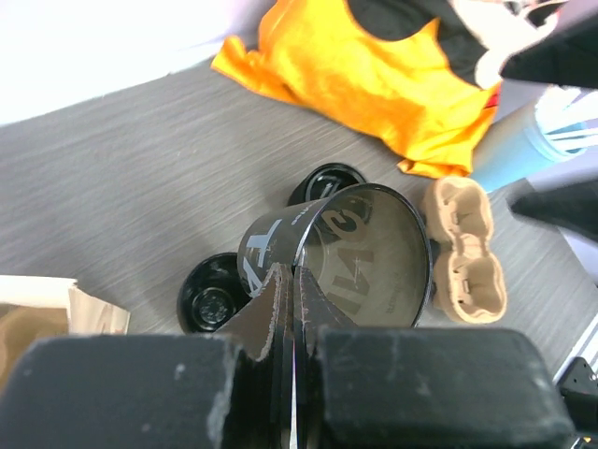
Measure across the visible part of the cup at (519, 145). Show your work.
Actual span ≈ 9.6 cm
Edge pixels: (508, 116), (531, 173)
Apparent span = √((531 − 508)² + (173 − 116)²) = 61 px
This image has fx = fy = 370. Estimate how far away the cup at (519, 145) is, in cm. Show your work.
Distance from the camera = focal length × actual span ÷ apparent span = 370 × 9.6 ÷ 61 = 58.2 cm
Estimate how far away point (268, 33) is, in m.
0.498
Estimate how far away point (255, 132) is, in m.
0.517
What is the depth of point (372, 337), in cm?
3.4
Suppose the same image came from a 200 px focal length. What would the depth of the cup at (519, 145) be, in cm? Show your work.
Distance from the camera = focal length × actual span ÷ apparent span = 200 × 9.6 ÷ 61 = 31.5 cm
